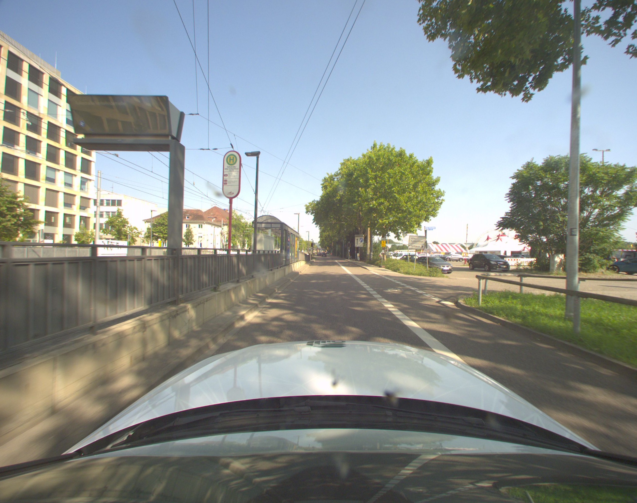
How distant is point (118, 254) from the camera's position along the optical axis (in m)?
19.6

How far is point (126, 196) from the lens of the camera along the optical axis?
7710 cm

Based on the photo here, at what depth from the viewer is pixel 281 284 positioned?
1016 cm

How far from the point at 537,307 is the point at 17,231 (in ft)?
123

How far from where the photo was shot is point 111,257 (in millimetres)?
18115

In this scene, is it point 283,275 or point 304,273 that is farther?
point 304,273

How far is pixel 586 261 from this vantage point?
1920 centimetres

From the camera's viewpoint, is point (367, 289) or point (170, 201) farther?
point (367, 289)

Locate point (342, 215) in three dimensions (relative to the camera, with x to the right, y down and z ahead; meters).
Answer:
(3.69, -6.51, 44.73)

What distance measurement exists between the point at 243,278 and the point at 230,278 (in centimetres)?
96

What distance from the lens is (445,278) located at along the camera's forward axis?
577 inches

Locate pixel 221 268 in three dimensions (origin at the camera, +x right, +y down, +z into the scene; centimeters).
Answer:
(-242, 43, 568)

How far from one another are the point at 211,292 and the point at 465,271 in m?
21.8

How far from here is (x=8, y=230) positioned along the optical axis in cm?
2089

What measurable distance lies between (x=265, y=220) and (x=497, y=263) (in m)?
20.3

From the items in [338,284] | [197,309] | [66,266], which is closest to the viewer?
[197,309]

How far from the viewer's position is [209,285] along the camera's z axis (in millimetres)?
5089

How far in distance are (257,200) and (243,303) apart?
4527 millimetres

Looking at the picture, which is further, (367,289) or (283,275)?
(283,275)

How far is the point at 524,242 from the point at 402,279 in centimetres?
1694

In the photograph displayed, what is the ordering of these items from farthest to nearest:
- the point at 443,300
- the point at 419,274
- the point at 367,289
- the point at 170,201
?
the point at 419,274 > the point at 367,289 > the point at 443,300 > the point at 170,201

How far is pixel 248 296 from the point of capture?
7124 millimetres

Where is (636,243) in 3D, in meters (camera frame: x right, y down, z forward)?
(41.11, -0.88, 31.29)
